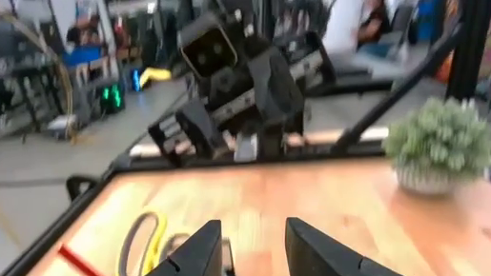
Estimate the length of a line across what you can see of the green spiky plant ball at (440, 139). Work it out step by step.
Actual span: about 13.0 cm
Endpoints: (424, 104), (461, 185)
Span in the image = sqrt((461 - 424)^2 + (185 - 104)^2) = 89 px
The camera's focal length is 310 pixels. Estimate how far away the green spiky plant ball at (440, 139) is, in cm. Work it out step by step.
Depth = focal length * actual span / span in the image = 310 * 13.0 / 89 = 45.3 cm
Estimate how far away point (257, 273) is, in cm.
39.0
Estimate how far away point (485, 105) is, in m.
3.038
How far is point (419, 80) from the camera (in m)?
0.572
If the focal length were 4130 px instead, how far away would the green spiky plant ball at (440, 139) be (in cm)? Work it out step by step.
Depth = focal length * actual span / span in the image = 4130 * 13.0 / 89 = 603.3 cm
